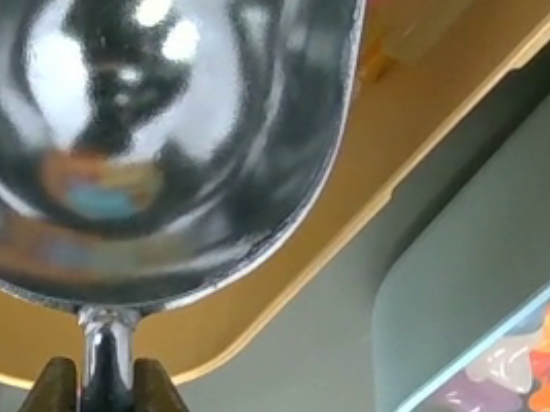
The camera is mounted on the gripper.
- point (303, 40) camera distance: 0.113 metres
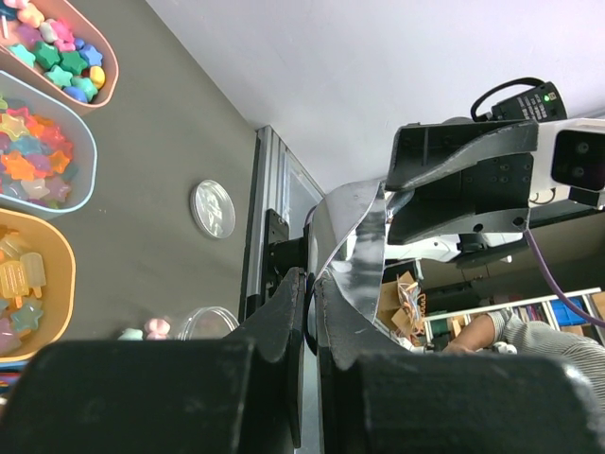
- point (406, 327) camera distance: 3.093 metres
